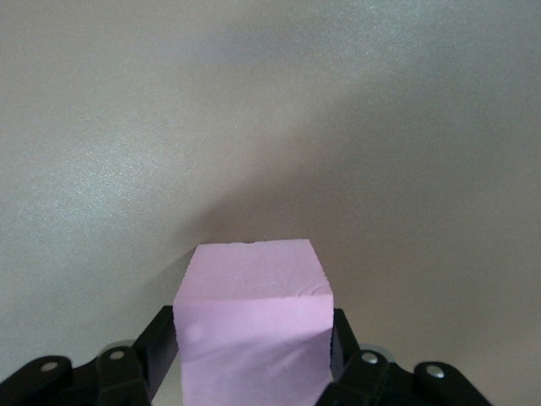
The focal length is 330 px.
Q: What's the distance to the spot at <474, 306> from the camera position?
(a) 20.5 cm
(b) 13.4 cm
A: (a) 20.5 cm
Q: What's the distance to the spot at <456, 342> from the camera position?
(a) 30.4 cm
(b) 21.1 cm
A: (b) 21.1 cm
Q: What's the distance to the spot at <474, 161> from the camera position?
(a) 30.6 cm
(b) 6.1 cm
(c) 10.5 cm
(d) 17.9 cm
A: (d) 17.9 cm
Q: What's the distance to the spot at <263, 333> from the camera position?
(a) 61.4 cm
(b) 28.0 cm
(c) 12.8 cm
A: (c) 12.8 cm
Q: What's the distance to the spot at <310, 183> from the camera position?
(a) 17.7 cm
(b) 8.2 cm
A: (a) 17.7 cm
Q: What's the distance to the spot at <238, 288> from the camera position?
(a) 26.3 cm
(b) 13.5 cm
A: (b) 13.5 cm
